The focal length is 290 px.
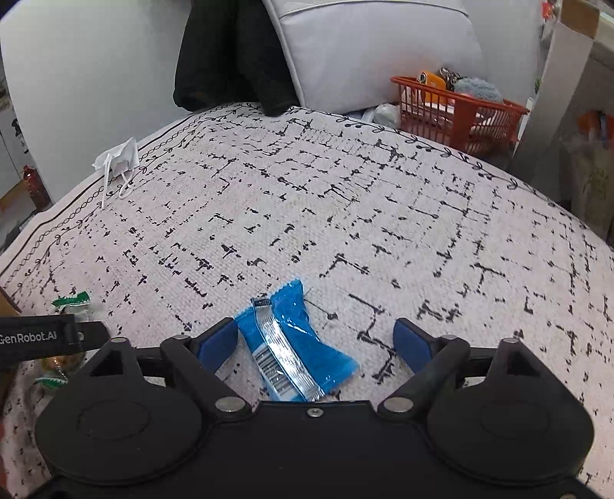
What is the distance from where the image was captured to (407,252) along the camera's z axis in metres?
0.186

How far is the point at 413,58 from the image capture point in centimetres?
32.6

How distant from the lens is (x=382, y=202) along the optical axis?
223 millimetres

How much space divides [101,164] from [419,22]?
0.484m

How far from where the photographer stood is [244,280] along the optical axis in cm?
17.7

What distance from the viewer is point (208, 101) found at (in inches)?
15.22

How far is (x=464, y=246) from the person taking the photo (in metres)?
0.185

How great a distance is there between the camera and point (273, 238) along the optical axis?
0.200 meters

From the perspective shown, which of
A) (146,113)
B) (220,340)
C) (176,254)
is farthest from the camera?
(146,113)

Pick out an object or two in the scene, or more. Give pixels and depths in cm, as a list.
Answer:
- bedspread (345, 200): 22.4 cm
- orange basket (457, 111): 24.9 cm
- grey bag (368, 50): 30.9 cm
- blue snack packet (294, 344): 13.1 cm

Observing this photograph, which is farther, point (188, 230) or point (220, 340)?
point (188, 230)

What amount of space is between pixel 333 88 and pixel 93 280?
1.128ft

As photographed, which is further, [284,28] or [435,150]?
[284,28]

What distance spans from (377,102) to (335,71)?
74 mm

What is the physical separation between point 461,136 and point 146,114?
1.319m

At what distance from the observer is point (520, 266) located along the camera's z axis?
16.5 cm

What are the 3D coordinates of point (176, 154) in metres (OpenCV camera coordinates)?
(-0.168, -0.117, 0.304)

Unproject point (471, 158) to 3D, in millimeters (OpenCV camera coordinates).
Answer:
(157, -94, 247)
